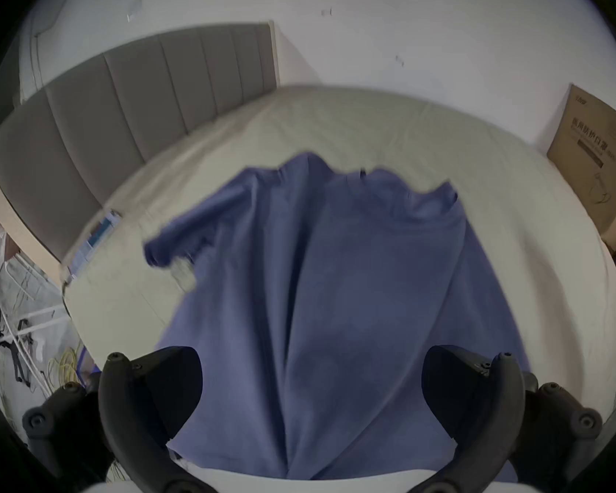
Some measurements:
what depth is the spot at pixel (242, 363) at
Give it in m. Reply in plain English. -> From the viewpoint of this photo, the spot at pixel (242, 363) is 0.141m away.
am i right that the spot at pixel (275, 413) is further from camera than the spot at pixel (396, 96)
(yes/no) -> no
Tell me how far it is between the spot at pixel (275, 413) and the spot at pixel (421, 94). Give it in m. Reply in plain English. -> Between the spot at pixel (275, 413) and the spot at pixel (421, 94), the distance is 1.149m.
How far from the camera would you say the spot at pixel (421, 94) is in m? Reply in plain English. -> The z-distance from the camera to the spot at pixel (421, 94) is 0.698m.
